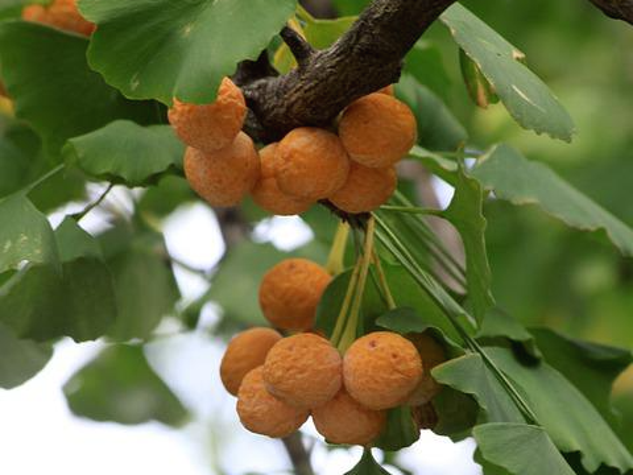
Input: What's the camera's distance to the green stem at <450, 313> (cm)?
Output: roughly 68.3 cm
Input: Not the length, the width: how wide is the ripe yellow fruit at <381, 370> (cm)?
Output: roughly 2.4 cm
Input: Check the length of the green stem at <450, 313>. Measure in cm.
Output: roughly 8.8 cm
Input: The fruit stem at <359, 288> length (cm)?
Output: roughly 4.4 cm
